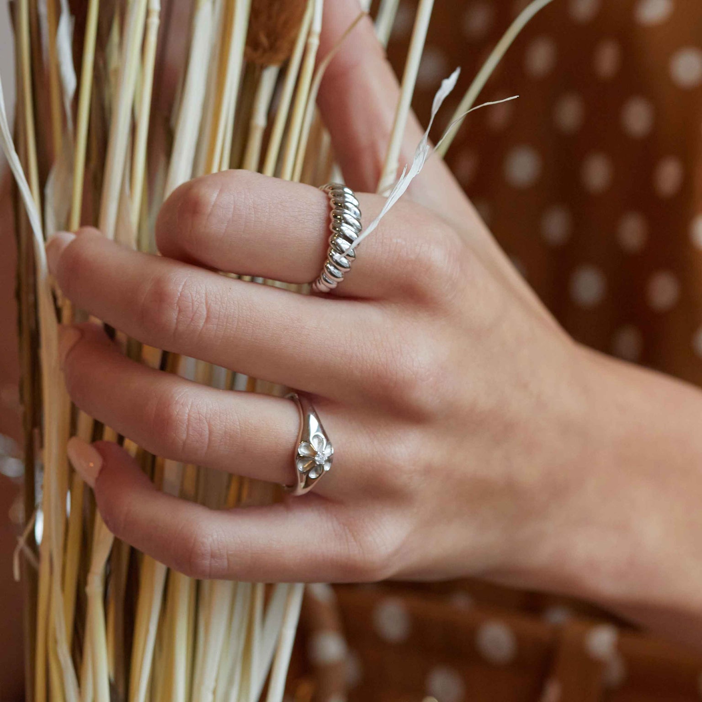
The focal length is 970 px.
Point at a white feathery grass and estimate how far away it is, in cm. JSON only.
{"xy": [419, 154], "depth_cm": 18.0}
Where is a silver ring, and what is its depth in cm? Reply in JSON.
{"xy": [340, 236], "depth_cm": 18.7}
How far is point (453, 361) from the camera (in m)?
0.213
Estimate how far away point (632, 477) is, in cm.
27.5
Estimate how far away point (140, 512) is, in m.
0.197
